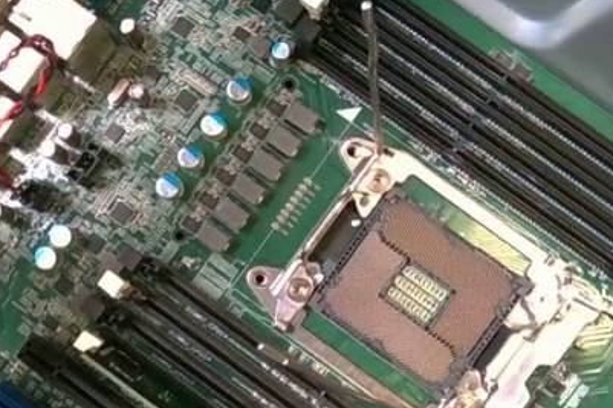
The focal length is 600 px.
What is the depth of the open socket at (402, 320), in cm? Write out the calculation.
Real span: about 7.8 cm
Opposite edges: (355, 386), (487, 206)
Span in pixels = sqrt((487 - 355)^2 + (386 - 206)^2) = 223 px
Depth = focal length * real span / span in pixels = 600 * 7.8 / 223 = 21.0 cm
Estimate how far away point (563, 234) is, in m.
0.206
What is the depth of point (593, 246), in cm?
20.4
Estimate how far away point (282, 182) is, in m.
0.214
